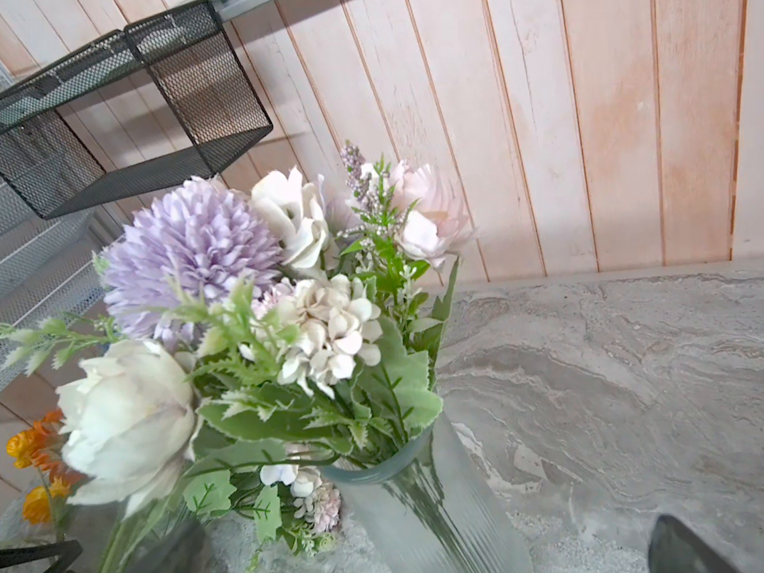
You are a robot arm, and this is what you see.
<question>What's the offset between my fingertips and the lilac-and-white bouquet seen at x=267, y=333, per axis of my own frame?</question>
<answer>left 4.9 cm, then up 0.9 cm, then forward 6.2 cm</answer>
